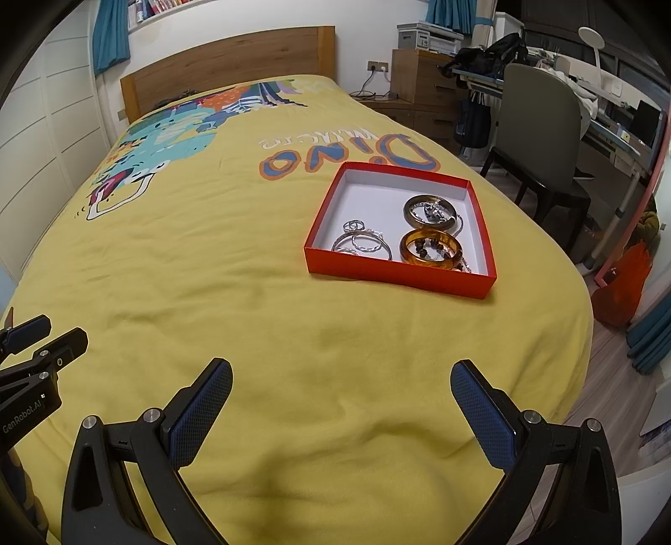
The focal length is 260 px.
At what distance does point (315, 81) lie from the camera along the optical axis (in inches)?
44.60

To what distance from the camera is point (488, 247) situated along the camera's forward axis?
0.260 meters

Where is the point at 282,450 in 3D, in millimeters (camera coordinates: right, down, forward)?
(-42, 116, 154)

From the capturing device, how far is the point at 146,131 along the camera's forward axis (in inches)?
36.24

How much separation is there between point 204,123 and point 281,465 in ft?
3.835

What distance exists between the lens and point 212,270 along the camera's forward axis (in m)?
0.280

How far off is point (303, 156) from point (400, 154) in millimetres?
200

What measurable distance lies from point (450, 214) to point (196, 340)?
347mm

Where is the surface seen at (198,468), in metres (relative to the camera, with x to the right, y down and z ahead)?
(-0.111, 0.141, 0.140)

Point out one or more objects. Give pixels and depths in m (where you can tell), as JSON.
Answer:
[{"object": "grey chair", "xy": [541, 138], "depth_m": 0.613}, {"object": "amber bangle", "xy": [431, 250]}, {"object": "orange bag", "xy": [625, 289]}, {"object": "shallow red box", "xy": [335, 197], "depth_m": 0.354}, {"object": "dark bangle", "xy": [430, 211]}]

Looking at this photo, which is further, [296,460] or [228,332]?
[228,332]

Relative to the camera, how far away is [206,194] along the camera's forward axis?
1.274 feet

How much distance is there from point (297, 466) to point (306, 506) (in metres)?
0.031

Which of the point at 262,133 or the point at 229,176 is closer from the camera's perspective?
the point at 229,176

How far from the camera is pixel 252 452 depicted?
5.99 inches

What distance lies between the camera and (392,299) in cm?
24.9

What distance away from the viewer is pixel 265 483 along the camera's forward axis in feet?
0.448

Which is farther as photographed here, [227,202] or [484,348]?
[227,202]
